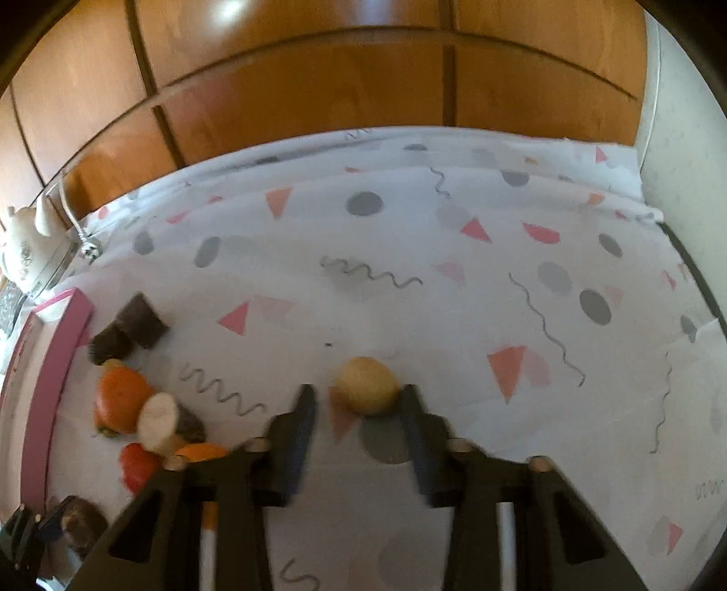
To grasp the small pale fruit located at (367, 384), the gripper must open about 1.1 in.
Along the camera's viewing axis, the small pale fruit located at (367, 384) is 4.5 in out.
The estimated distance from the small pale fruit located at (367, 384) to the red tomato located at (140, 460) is 4.7 in.
